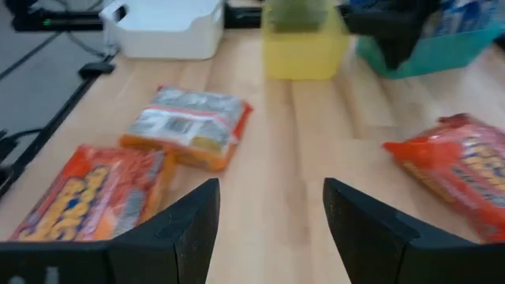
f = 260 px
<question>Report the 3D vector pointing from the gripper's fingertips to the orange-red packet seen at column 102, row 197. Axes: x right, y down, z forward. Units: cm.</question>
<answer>(-14.4, 3.1, 12.1)</answer>
